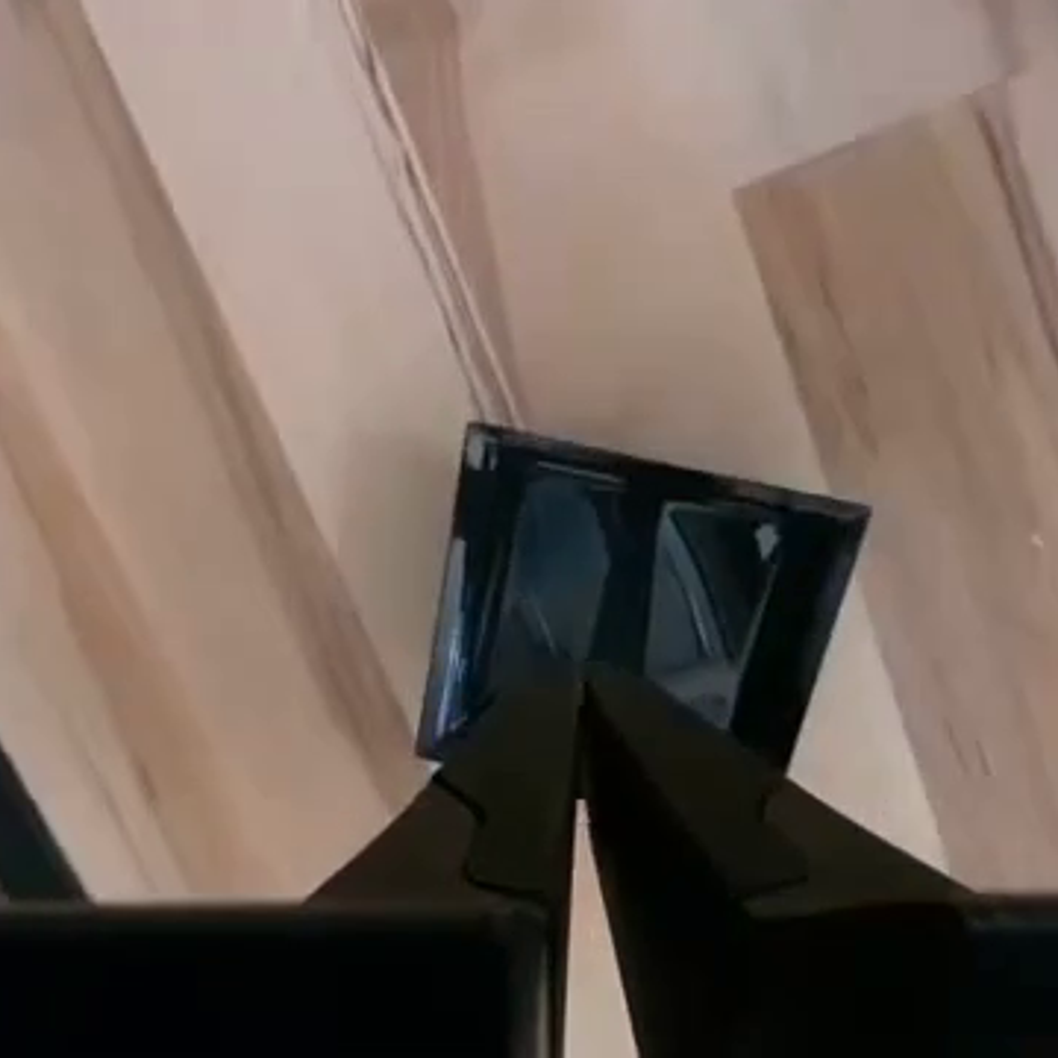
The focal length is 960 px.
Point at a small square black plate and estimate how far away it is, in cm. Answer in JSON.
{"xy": [645, 568], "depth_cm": 15.1}
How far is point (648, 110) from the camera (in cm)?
14.3
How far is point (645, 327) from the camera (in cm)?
15.3
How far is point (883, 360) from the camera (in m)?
0.146
